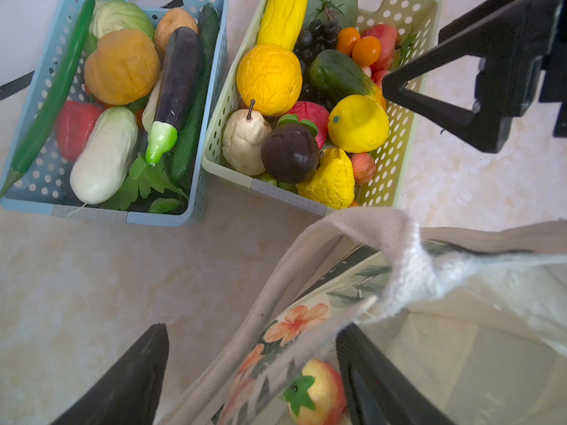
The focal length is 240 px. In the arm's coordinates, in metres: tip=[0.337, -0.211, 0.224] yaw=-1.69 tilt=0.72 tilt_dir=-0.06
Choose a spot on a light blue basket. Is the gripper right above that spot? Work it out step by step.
Light blue basket: pixel (159, 221)
Spot straight below the gripper: (255, 290)
Gap right in the picture ≈ -0.094 m
Gap up in the picture ≈ 0.068 m
Picture right, in the arm's axes = (cos(yaw), sin(yaw)) = (cos(-1.69), sin(-1.69)) = (-0.119, -0.993)
Picture up, in the arm's axes = (-sin(yaw), cos(yaw)) = (0.993, -0.119)
Move = gap right × picture right + gap up × picture up = -0.094 × (-0.119, -0.993) + 0.068 × (0.993, -0.119) = (0.079, 0.085) m
Target = tip + move = (0.337, -0.211) + (0.079, 0.085) = (0.416, -0.126) m
Length of the move = √(0.079² + 0.085²) = 0.116 m
Lined up (within 0.02 m)? 0.116 ≥ 0.02, so no
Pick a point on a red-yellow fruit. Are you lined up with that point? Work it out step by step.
Red-yellow fruit: pixel (318, 393)
Spot straight below the gripper: (255, 290)
Gap right in the picture ≈ 0.060 m
Gap up in the picture ≈ -0.084 m
Picture right, in the arm's axes = (cos(yaw), sin(yaw)) = (cos(-1.69), sin(-1.69)) = (-0.119, -0.993)
Picture up, in the arm's axes = (-sin(yaw), cos(yaw)) = (0.993, -0.119)
Move = gap right × picture right + gap up × picture up = 0.060 × (-0.119, -0.993) + (-0.084) × (0.993, -0.119) = (-0.091, -0.050) m
Target = tip + move = (0.337, -0.211) + (-0.091, -0.050) = (0.246, -0.261) m
Length of the move = √((-0.091)² + (-0.050)²) = 0.104 m
Lined up (within 0.02 m)? 0.104 ≥ 0.02, so no
